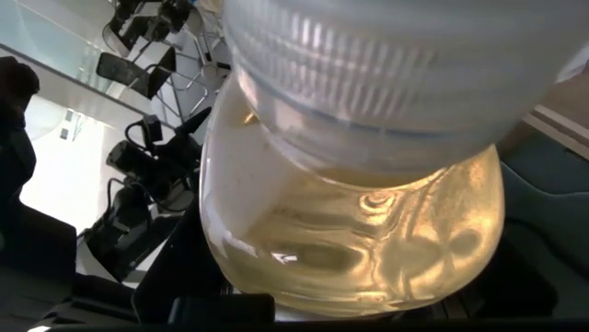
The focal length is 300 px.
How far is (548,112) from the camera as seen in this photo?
480 millimetres

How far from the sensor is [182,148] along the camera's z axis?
51.9cm

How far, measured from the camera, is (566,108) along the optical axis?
0.464m

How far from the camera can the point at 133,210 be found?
486mm

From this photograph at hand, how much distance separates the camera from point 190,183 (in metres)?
0.517

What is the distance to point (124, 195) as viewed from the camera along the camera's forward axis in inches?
19.10

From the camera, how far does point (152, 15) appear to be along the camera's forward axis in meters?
1.213

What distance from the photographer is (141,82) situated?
221.1 cm
